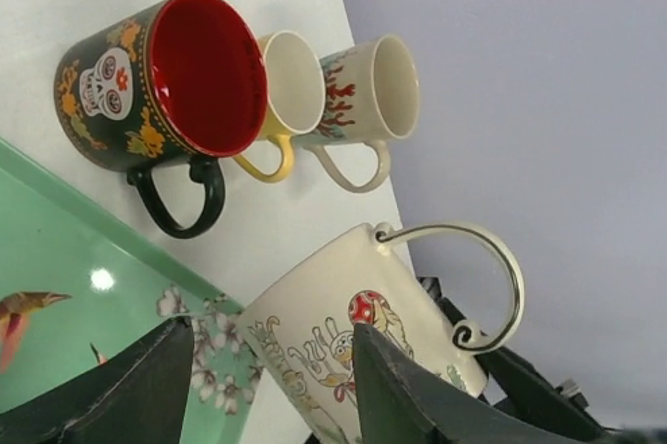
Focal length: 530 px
Query: A rangefinder aimed at the pale yellow cup at column 295, row 76 accidentally measured the handle at column 469, row 336 instead. Is the resulting reading for the pale yellow cup at column 295, row 76 too high or too low?
[1] too high [2] too low
Result: 2
Query: Someone told to hand over the left one of the mug at column 174, row 80 and the handle at column 469, row 336, as seen in this photo, gives the mug at column 174, row 80. Was that wrong?
[1] no [2] yes
Result: 1
Query: With image x growing to the right, if the target is the handle at column 469, row 336 and the gripper is at the pale yellow cup at column 295, row 76, is the error (target x minus gripper x) positive or negative?
[1] negative [2] positive
Result: 2
Query: If the green flowered tray at column 0, row 282 gets towed away from the middle of the image, which side goes first, left or right?
[1] right [2] left
Result: 2
Query: Left or right: which direction should I push the mug at column 174, row 80 to widen its gap from the photo's centre line?
[1] right [2] left
Result: 2
